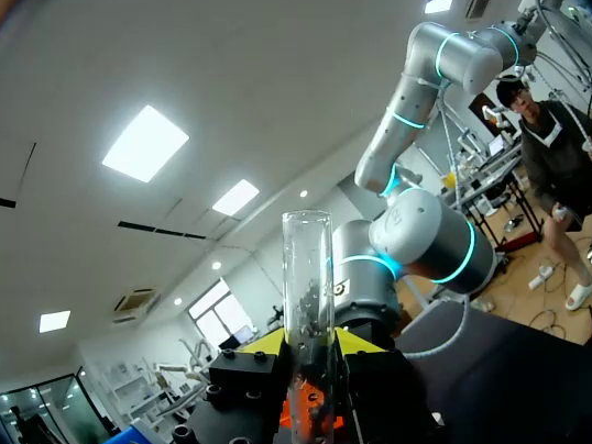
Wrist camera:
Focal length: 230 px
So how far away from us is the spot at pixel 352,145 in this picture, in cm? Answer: 417.9 cm
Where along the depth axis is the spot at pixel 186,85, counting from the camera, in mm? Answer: 1399 mm
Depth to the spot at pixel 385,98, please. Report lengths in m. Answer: 3.403 m
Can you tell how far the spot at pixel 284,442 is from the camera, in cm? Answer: 37.6 cm
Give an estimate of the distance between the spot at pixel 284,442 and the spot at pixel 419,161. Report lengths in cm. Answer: 627.1 cm
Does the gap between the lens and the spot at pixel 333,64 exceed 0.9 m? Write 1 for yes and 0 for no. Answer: 1
